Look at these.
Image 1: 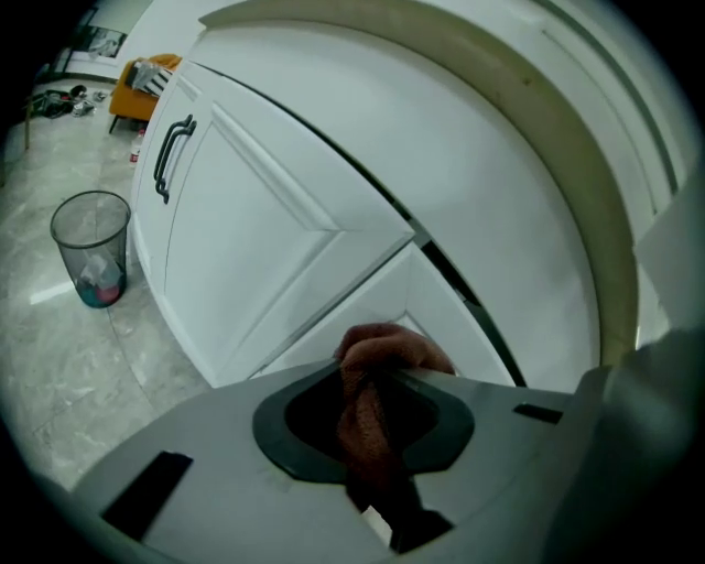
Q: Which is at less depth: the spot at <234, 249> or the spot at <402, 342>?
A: the spot at <402, 342>
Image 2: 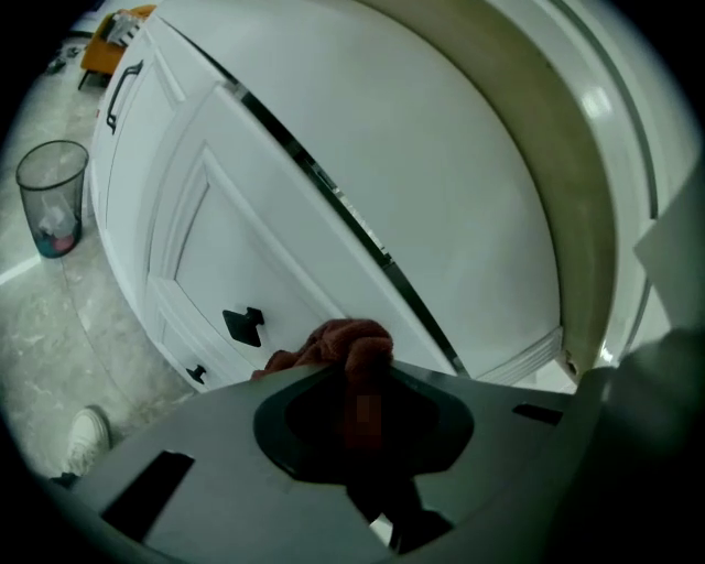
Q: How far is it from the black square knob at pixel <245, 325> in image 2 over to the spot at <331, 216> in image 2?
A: about 0.099 m
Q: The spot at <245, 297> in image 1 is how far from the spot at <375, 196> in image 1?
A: about 0.144 m
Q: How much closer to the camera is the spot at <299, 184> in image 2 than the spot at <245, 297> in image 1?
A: 0.070 m
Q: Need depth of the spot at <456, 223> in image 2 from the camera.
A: about 0.073 m
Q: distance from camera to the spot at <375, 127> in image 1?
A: about 0.078 m
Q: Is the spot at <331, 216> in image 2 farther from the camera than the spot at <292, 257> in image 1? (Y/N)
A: N
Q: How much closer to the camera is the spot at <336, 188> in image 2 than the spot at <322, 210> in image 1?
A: 0.023 m
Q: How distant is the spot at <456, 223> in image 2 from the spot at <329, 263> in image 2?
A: about 0.069 m
